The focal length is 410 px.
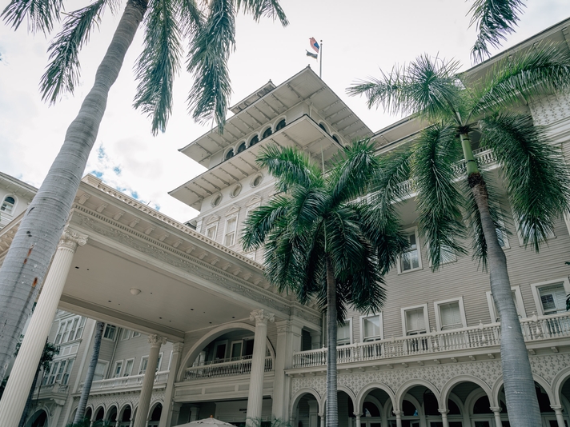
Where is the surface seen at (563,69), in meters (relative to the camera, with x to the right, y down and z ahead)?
(7.30, -3.76, 10.87)

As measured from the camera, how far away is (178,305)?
2156 centimetres

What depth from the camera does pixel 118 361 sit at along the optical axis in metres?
34.3

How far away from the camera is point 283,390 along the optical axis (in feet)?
65.0

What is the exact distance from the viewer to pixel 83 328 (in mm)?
37884

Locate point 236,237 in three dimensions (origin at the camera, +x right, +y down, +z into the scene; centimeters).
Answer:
(-334, 168, 2814)

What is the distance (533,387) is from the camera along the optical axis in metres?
9.07

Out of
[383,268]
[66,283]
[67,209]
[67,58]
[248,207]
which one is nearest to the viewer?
[67,209]

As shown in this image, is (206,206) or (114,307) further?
(206,206)

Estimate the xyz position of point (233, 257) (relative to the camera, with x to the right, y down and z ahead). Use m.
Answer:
(-2.37, 2.03, 18.68)

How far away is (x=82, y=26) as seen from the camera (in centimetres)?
1121

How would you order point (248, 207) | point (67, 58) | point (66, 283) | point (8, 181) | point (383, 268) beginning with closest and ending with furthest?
point (67, 58)
point (383, 268)
point (66, 283)
point (248, 207)
point (8, 181)

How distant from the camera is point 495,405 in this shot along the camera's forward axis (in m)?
14.1

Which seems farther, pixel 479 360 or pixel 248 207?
pixel 248 207

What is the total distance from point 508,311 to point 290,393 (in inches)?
510

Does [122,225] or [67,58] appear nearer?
[67,58]

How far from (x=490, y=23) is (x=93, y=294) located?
20196 mm

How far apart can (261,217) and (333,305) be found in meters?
4.09

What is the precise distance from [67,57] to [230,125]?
65.1 feet

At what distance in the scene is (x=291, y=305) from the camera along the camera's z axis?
867 inches

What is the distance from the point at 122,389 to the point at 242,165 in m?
18.4

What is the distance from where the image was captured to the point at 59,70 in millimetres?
11222

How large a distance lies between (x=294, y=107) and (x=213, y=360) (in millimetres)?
17766
